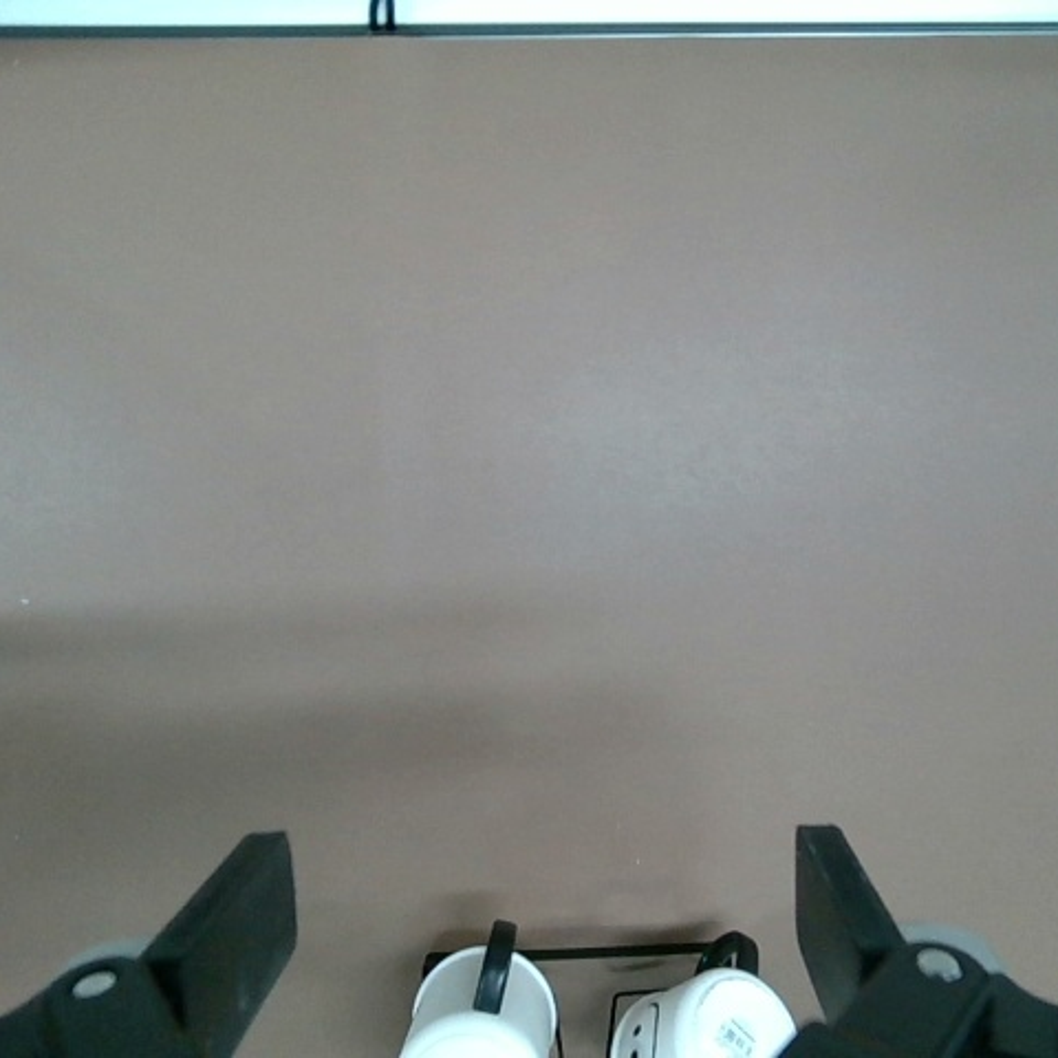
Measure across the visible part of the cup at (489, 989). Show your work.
Actual span ≈ 8.2 cm
Opposite edges: (422, 989), (549, 989)
Span in pixels = 549 - 422 = 127 px
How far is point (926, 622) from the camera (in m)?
0.635
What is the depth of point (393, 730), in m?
0.624
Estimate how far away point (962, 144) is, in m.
0.621
